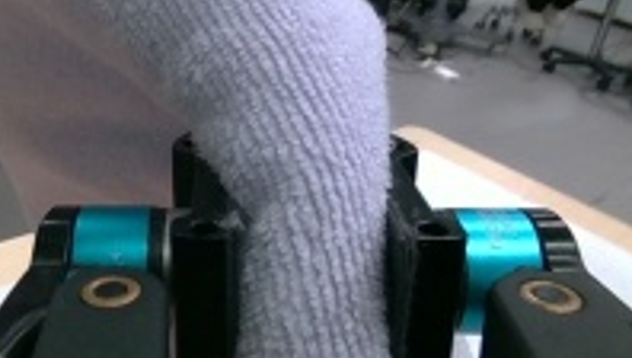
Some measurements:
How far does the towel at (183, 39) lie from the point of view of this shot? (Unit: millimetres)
It's about 90 millimetres away.
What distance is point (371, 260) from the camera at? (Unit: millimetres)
Somewhere near 86 millimetres.
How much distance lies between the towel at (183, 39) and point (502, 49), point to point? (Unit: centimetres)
They're about 416.4 centimetres apart.
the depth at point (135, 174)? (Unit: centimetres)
Close to 13.2 centimetres.
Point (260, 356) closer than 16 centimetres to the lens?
Yep.
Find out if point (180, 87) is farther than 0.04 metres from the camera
Yep.
